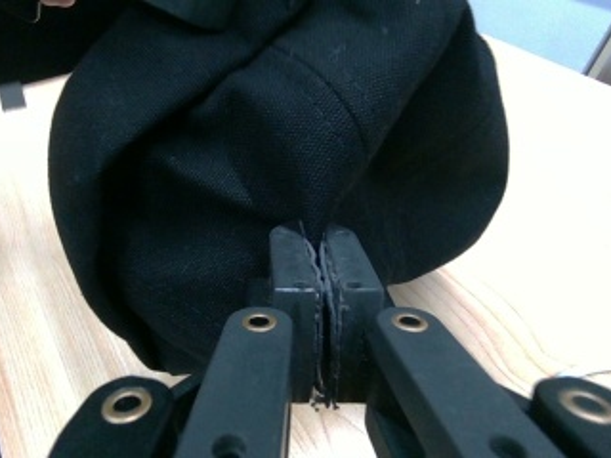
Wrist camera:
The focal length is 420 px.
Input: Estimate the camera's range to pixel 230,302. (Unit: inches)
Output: about 4.5 inches
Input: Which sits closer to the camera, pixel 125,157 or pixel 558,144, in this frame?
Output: pixel 125,157
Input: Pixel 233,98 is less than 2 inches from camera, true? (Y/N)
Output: N
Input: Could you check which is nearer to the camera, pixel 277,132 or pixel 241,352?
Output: pixel 241,352
